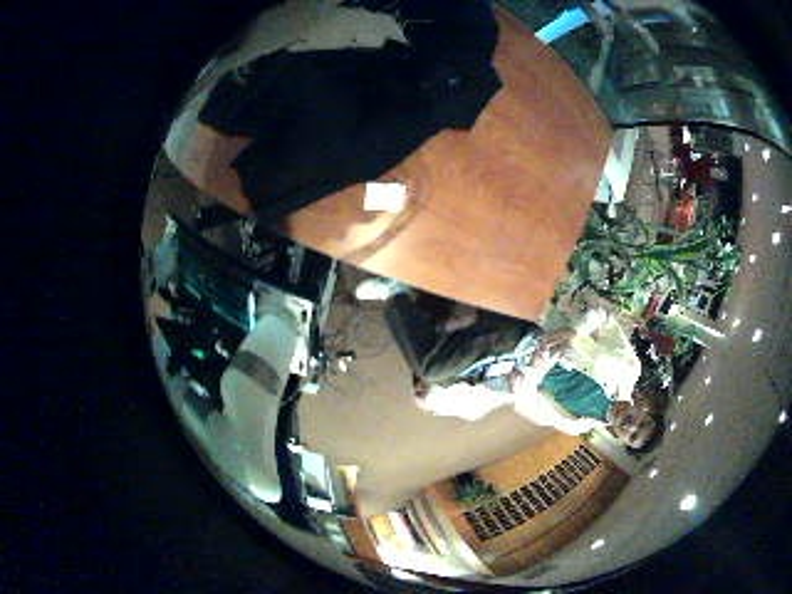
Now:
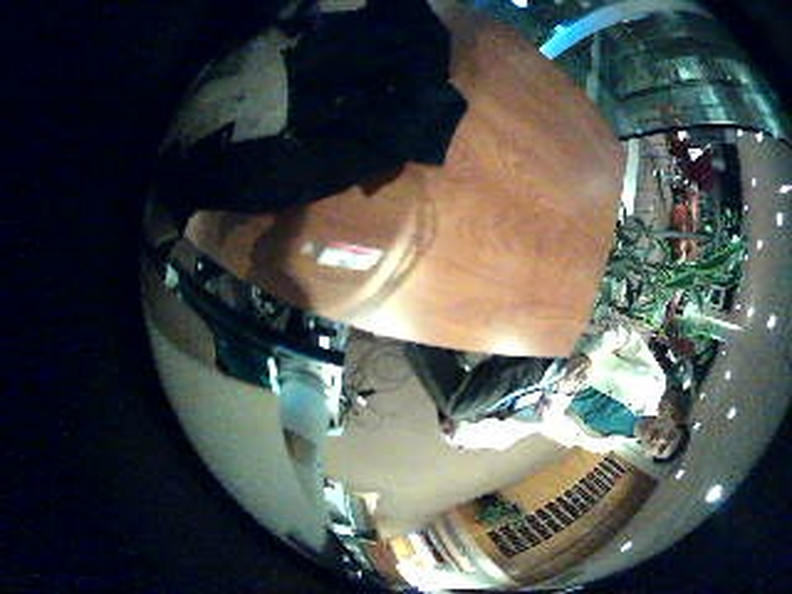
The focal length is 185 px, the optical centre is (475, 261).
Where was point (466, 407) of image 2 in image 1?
[438, 370]
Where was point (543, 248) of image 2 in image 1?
[511, 202]
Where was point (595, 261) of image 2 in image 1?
[568, 227]
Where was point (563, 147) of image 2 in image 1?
[540, 114]
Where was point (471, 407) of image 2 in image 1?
[443, 370]
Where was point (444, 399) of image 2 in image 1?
[418, 362]
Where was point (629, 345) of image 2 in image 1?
[606, 327]
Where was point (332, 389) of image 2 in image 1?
[304, 325]
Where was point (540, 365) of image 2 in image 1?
[515, 335]
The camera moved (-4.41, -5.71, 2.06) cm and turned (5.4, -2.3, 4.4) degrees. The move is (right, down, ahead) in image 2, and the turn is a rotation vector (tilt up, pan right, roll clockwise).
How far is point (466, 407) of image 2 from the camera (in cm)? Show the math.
Same point in image 1: (438, 370)
Lens distortion: too large to triangulate
Estimated depth ≈ 52.9 cm
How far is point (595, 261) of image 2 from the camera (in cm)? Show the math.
Same point in image 1: (568, 227)
Lens distortion: too large to triangulate
Estimated depth ≈ 38.0 cm
